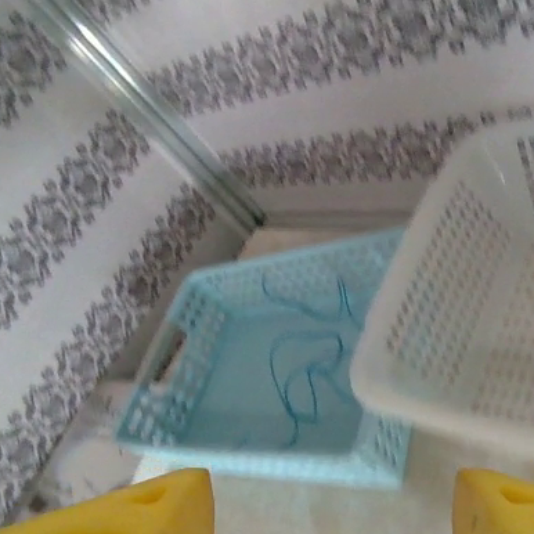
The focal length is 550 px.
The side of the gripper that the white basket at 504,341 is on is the right.
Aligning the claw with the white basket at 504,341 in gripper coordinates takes 0.142 m right and 0.157 m down.
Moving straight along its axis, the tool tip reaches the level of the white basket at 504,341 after 0.312 m.
